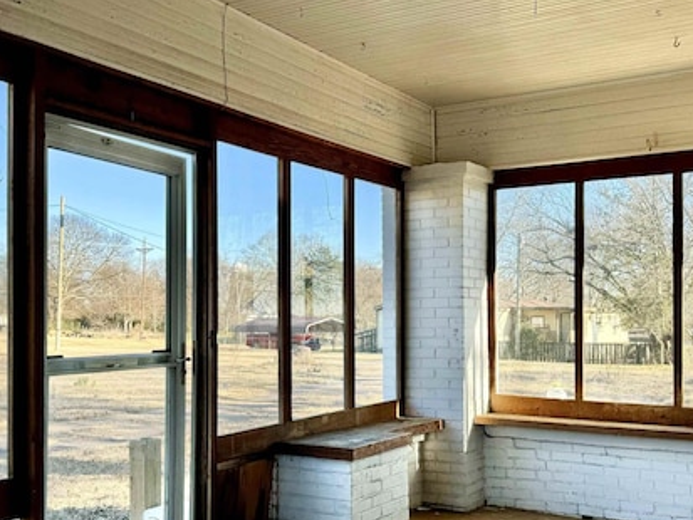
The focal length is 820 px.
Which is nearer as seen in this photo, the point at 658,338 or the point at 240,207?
the point at 240,207

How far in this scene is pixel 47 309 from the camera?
361 cm

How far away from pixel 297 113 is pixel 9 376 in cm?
243

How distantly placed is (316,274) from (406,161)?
1316 millimetres

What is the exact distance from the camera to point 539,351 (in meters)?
6.16

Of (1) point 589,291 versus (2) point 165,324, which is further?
(1) point 589,291

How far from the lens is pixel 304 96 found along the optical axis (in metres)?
5.13

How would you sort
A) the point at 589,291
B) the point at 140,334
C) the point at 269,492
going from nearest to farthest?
1. the point at 140,334
2. the point at 269,492
3. the point at 589,291

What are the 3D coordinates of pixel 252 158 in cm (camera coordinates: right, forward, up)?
(-56, 492, 60)

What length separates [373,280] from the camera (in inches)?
236

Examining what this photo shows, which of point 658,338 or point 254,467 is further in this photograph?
point 658,338

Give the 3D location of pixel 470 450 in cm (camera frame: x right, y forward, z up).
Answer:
(92, 598, -141)

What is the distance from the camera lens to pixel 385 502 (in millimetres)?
4932

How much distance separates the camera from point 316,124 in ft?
17.1

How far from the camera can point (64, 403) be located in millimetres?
3707

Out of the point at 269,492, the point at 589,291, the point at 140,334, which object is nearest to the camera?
the point at 140,334

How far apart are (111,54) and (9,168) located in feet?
2.40

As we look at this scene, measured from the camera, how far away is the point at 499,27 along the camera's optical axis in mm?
4822

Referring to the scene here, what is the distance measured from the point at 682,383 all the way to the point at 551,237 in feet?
4.56

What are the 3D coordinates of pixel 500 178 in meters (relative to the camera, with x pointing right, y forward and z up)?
(1.19, 6.38, 0.62)

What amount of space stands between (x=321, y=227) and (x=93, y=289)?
1.97 metres

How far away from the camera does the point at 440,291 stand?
615cm

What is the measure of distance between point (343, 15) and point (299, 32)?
370 millimetres
